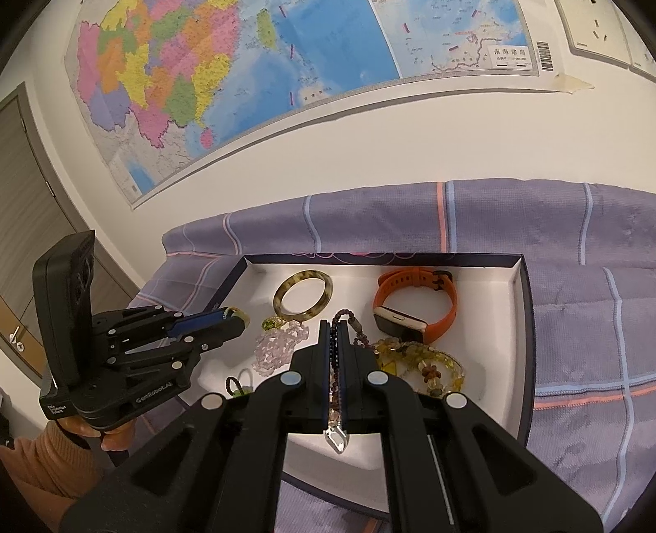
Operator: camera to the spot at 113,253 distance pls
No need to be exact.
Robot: ~1057 mm.
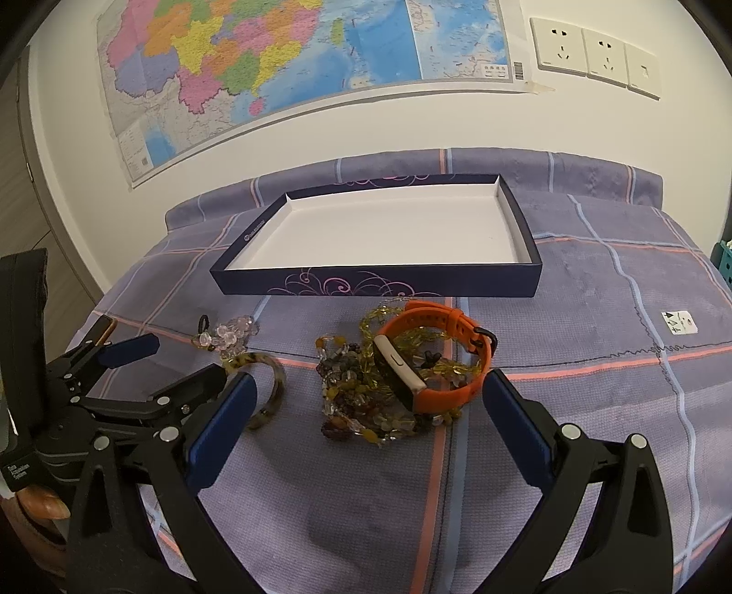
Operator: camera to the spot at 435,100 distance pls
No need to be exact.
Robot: ~331 mm.
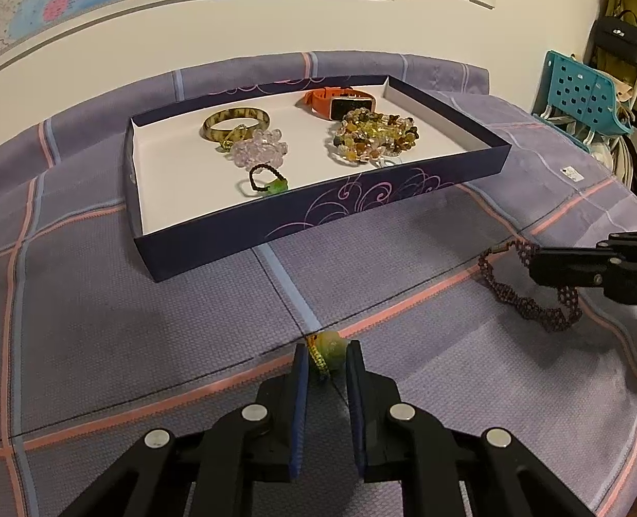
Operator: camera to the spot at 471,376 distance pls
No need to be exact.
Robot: ~125 mm.
